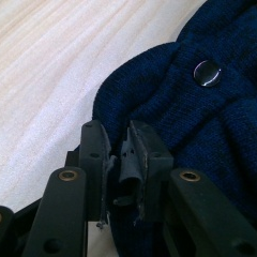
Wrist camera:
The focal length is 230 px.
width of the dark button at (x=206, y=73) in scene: 0.4 inches
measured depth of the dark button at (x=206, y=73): 3.6 inches
